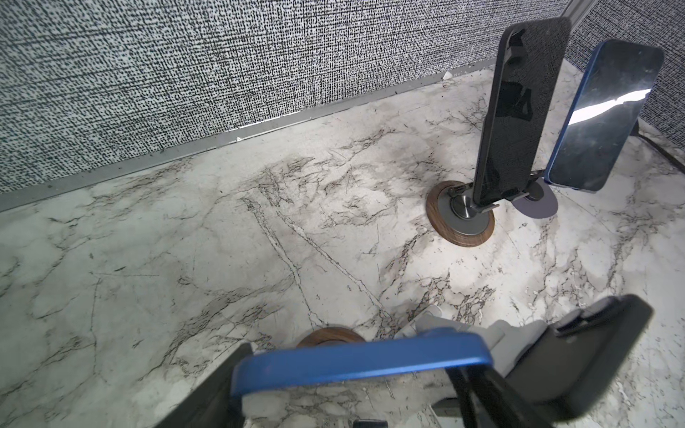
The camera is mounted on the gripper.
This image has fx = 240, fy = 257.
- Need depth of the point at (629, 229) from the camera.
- ~35.7 cm
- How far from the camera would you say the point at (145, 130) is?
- ~30.4 cm
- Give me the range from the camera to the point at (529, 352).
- ~13.4 cm
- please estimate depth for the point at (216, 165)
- ~30.6 cm
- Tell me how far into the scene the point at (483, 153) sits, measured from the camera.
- ~22.8 cm
